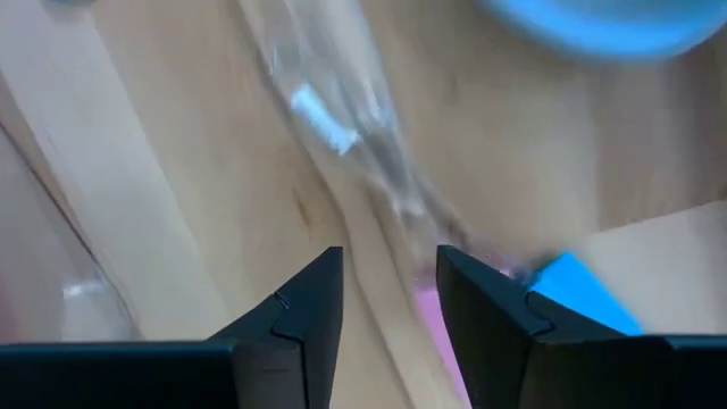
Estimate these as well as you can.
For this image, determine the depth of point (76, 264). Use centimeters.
Approx. 14.9 cm
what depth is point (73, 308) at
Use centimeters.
Approx. 15.5 cm
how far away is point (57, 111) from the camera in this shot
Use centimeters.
Approx. 13.6 cm
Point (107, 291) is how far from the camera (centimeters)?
Approx. 15.0 cm
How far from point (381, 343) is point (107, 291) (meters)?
Approx. 0.113 m
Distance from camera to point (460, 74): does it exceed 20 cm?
No
